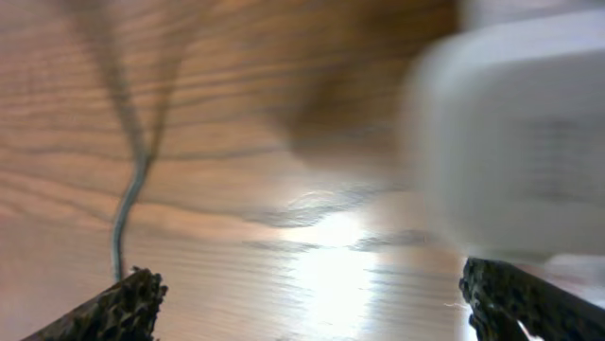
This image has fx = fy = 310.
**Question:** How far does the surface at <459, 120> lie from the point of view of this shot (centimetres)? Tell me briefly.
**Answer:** The depth of the surface at <459, 120> is 6.1 centimetres.

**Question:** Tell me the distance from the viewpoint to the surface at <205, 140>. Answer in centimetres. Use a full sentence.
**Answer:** Along the camera's viewing axis, the surface at <205, 140> is 15.7 centimetres out.

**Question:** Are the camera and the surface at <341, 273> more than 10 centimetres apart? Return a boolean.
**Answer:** True

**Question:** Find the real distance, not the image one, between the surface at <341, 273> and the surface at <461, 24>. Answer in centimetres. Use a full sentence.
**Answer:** The distance of the surface at <341, 273> from the surface at <461, 24> is about 11.4 centimetres.

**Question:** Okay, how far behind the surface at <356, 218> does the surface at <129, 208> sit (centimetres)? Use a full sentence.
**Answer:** The surface at <129, 208> is more remote from the camera than the surface at <356, 218> by 5.4 centimetres.

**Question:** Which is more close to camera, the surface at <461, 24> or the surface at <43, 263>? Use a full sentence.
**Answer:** In the depth comparison of the surface at <461, 24> and the surface at <43, 263>, the closer one is the surface at <461, 24>.

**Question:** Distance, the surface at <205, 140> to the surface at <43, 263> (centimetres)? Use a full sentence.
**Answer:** As the crow flies, the surface at <205, 140> to the surface at <43, 263> is 20.8 centimetres.

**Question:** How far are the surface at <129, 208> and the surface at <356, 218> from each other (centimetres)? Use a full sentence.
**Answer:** Taking depth into account, the surface at <129, 208> and the surface at <356, 218> are 14.3 centimetres apart.

